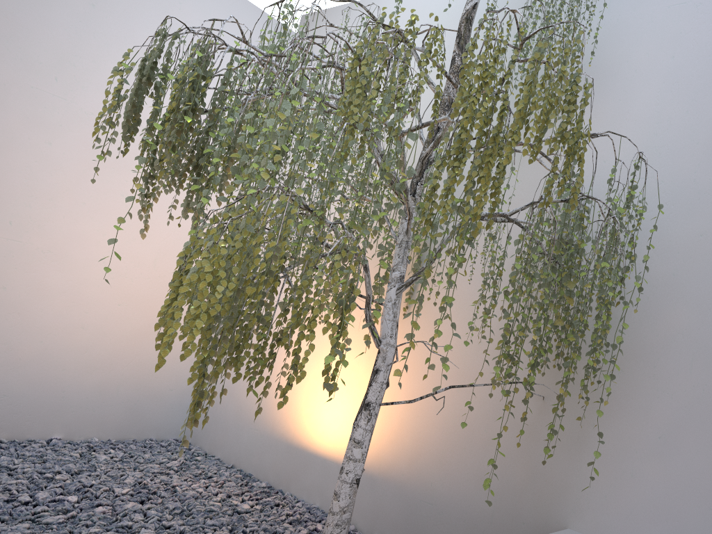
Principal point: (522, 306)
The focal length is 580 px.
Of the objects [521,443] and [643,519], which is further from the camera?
[521,443]

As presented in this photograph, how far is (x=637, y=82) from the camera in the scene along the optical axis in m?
2.85

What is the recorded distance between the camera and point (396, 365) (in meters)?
3.33

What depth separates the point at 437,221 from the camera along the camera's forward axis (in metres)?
2.30

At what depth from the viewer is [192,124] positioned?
2.03 metres

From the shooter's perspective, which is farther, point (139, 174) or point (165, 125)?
point (139, 174)

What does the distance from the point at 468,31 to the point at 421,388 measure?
1806mm

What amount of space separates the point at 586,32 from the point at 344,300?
2.19 meters

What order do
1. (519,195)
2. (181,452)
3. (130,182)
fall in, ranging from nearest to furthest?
(181,452) < (519,195) < (130,182)

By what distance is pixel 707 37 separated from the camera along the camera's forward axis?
8.84 ft

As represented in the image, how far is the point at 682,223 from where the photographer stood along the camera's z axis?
2.58 metres

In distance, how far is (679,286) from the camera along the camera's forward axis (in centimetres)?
253

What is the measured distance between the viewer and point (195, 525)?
9.17 feet

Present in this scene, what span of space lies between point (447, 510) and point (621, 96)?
7.28 ft

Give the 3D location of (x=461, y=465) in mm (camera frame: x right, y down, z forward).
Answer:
(-284, 802, 2950)

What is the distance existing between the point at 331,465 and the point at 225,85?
7.12ft

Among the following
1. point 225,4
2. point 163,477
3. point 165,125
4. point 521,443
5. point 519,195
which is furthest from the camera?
point 225,4

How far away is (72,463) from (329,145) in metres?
2.80

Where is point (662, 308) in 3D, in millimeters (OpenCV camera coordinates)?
(621, 8, 2548)

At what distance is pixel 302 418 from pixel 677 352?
7.89ft

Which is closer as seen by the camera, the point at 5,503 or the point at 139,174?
the point at 5,503

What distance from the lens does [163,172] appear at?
80.9 inches

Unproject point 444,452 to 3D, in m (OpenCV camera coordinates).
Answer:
(-0.38, 0.75, 3.02)
